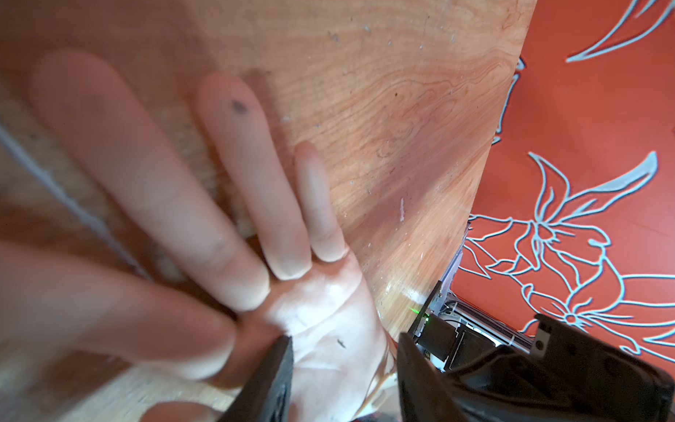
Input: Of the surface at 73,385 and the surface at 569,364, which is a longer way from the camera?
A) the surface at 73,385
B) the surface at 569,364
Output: B)
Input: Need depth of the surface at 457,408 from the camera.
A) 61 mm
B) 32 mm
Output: A)
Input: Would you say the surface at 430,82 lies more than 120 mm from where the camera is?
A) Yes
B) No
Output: A)
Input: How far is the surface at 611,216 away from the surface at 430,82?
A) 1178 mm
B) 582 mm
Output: B)
